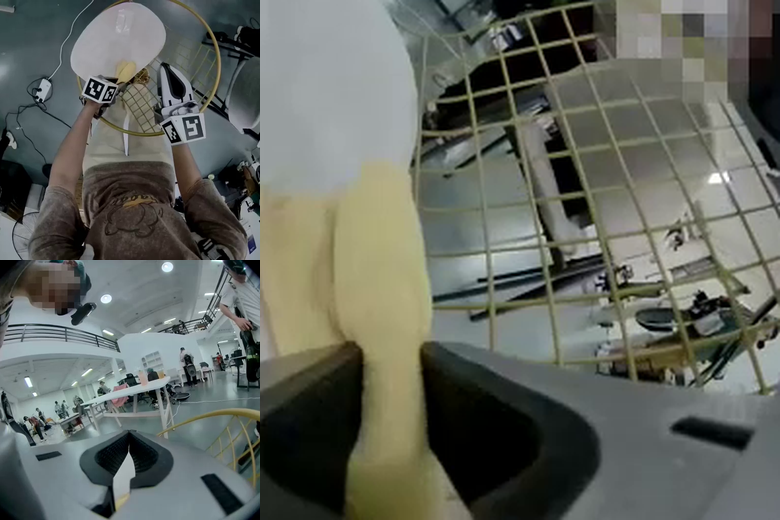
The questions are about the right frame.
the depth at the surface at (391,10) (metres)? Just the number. 1.165
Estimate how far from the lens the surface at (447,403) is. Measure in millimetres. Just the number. 114
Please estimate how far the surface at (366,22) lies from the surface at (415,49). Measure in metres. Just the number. 1.509
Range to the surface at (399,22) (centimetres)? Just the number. 121.4
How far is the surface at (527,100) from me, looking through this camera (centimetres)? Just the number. 86.6
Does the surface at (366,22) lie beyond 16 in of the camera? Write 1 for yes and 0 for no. 0
